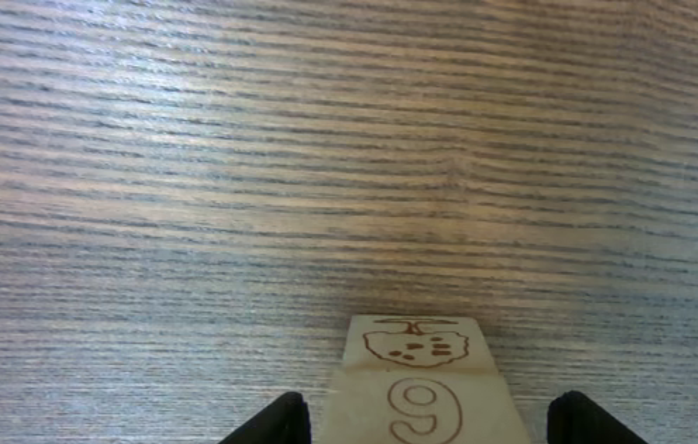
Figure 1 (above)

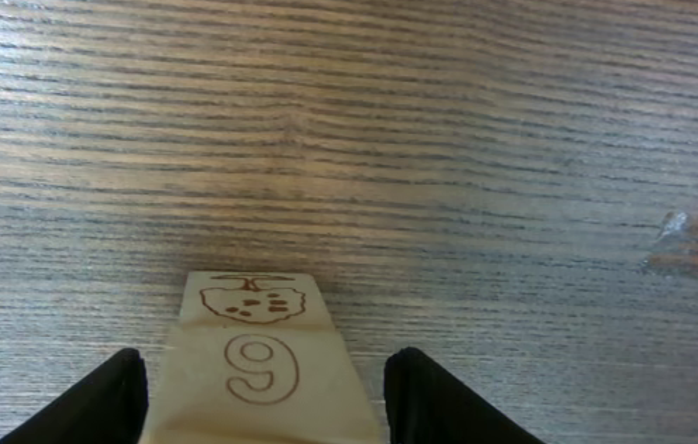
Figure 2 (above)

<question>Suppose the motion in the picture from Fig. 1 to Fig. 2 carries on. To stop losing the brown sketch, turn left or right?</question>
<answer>Left.</answer>
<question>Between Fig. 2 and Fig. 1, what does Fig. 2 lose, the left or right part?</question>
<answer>Left.</answer>
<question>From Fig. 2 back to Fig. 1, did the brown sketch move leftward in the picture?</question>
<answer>No.</answer>
